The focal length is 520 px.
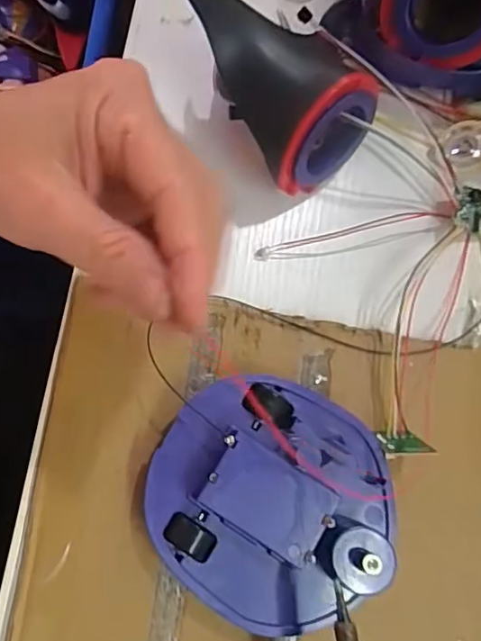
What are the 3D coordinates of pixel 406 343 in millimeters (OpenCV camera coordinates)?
(75, 13, 297)

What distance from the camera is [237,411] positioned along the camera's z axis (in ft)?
0.83

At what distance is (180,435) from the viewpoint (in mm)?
243

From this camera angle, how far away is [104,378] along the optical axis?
25.3cm

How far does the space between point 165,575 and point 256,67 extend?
0.795 feet

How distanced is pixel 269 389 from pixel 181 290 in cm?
11.7

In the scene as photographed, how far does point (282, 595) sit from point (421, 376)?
12.8cm

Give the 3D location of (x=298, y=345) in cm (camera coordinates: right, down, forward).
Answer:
(2.2, 1.4, 28.3)

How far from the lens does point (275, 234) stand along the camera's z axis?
30.0 centimetres

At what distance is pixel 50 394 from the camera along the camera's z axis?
0.25m

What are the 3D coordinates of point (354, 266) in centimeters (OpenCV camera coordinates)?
(5.2, -2.8, 30.6)

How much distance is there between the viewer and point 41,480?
238mm

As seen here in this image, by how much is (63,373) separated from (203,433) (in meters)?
0.08

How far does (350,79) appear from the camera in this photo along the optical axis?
25.9 cm

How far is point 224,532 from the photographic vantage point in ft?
0.78

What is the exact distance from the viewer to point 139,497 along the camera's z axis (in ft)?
0.80

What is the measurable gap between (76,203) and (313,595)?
0.20 m
